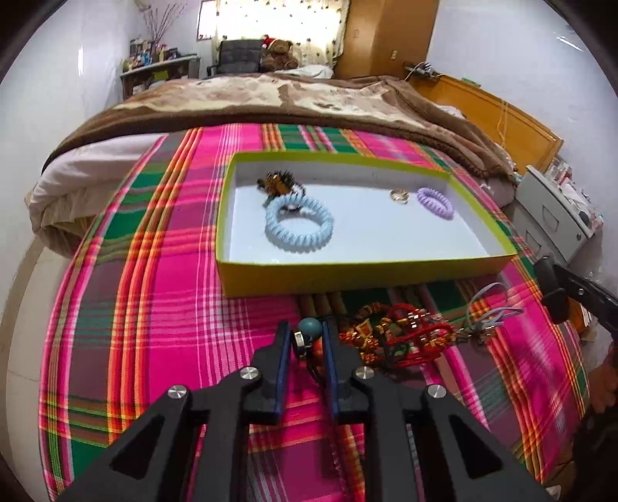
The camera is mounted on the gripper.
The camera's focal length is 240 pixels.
Is the spot at pixel (x=153, y=118) at a shallower depth than the spot at pixel (x=247, y=193)? (yes/no)
No.
Which is farther away in this picture, the spot at pixel (x=111, y=231) or the spot at pixel (x=459, y=366)?
Looks like the spot at pixel (x=111, y=231).
What is the distance between the camera and the spot at pixel (x=274, y=233)? A rough figure will do.
Around 7 inches.
i need the depth for the spot at pixel (x=155, y=242)
A rough figure will do.
Roughly 7 inches.
What's the distance from my viewpoint to the spot at pixel (x=328, y=173)? A rough figure will do.
Its depth is about 10 inches.
